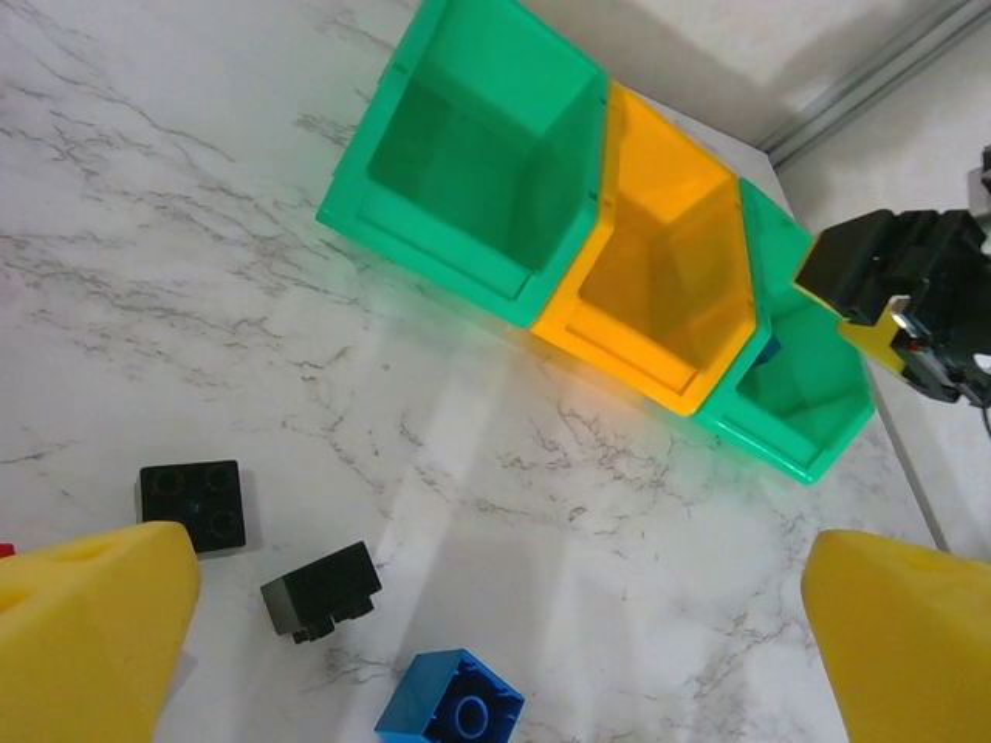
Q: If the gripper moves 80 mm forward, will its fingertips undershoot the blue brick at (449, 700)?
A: No
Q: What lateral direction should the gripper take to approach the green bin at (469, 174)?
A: Left
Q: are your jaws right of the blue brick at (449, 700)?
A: Yes
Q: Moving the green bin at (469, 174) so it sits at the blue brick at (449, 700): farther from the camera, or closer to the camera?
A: Closer
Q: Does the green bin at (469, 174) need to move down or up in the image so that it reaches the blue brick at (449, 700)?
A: Down
